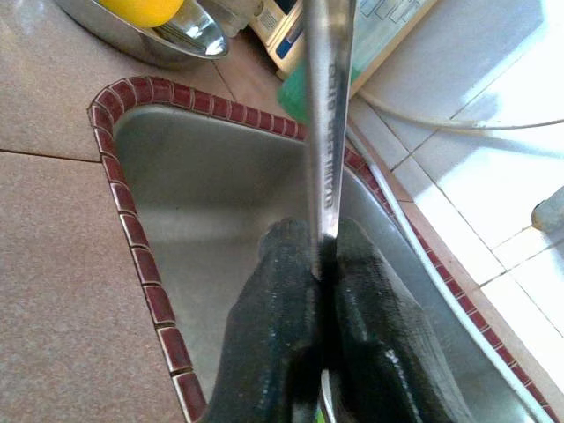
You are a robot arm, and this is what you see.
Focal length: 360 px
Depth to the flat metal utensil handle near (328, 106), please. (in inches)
2.4 in.

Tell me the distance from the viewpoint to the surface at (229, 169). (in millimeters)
370 mm.

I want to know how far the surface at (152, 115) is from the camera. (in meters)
0.264 m.

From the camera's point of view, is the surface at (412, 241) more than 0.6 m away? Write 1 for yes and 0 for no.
0

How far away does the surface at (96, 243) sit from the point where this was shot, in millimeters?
149 mm.

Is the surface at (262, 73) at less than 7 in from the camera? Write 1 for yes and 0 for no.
0

